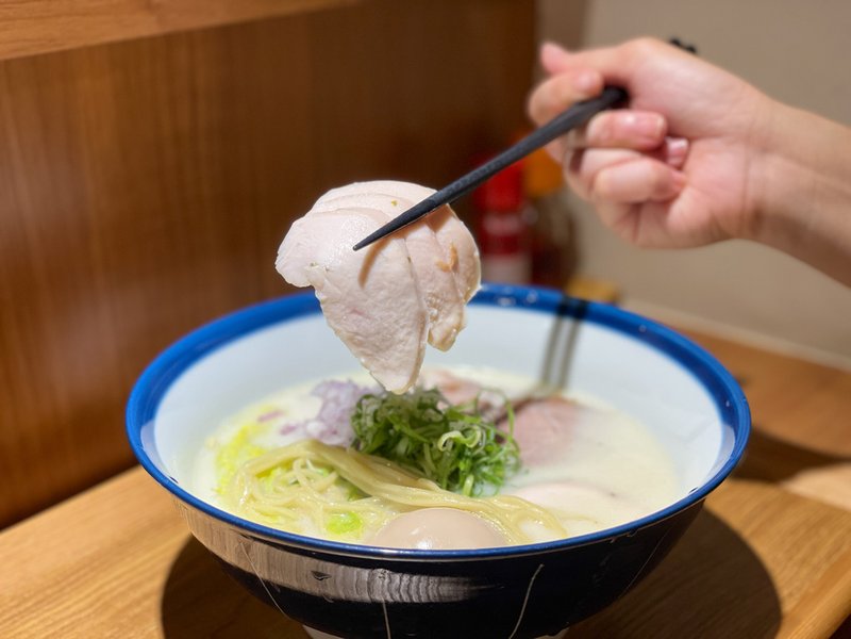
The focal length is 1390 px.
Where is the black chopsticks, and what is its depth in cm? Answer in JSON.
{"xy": [502, 161], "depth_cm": 51.7}
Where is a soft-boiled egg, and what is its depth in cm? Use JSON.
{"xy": [438, 531], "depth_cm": 45.6}
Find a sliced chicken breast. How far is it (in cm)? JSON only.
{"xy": [384, 275], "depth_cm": 46.2}
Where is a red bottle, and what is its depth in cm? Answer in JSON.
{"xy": [503, 228], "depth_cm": 76.3}
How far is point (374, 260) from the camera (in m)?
0.46
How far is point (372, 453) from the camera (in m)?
0.52
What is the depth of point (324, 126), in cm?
68.5
